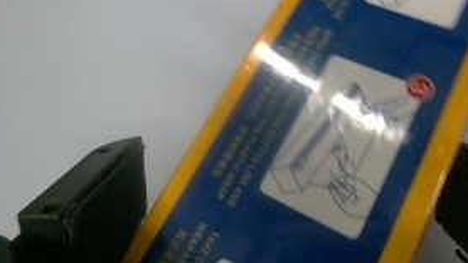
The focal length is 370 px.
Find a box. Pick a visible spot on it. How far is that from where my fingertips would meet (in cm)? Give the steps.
Where the fingertips would meet: at (284, 164), depth ≈ 11.2 cm
Box: at (271, 252), depth ≈ 7.7 cm
Ahead = object depth - fingertip depth = 7.7 - 11.2 = -3.5 cm
Right of the fingertips ≈ -0.5 cm
Down from the fingertips ≈ 1.6 cm
Distance = √(ahead² + right² + down²) = √((-3.5)² + (-0.5)² + 1.6²) = 3.9 cm
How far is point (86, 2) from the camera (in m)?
0.177
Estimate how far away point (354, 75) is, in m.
0.100
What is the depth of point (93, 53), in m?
0.166
